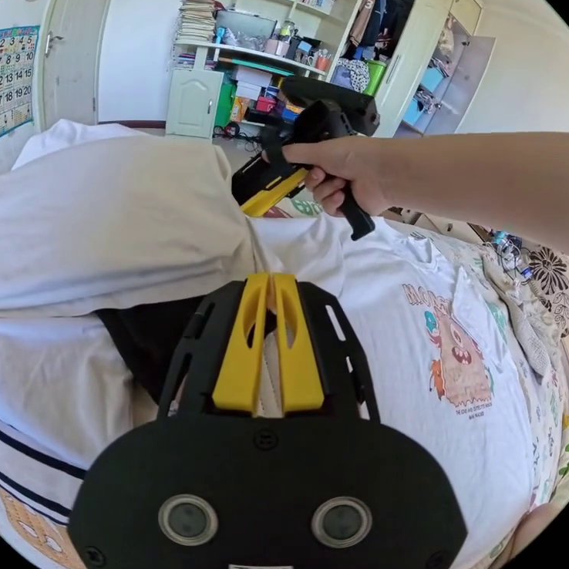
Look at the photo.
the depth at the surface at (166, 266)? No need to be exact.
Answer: The camera is separated from the surface at (166, 266) by 15 cm.
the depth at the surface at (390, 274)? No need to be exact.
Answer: The camera is separated from the surface at (390, 274) by 45 cm.
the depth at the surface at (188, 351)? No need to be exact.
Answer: The camera is separated from the surface at (188, 351) by 8 cm.
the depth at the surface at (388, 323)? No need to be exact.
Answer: The camera is separated from the surface at (388, 323) by 35 cm.
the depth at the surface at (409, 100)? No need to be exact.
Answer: The camera is separated from the surface at (409, 100) by 159 cm.
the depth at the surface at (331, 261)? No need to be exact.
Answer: The camera is separated from the surface at (331, 261) by 40 cm.
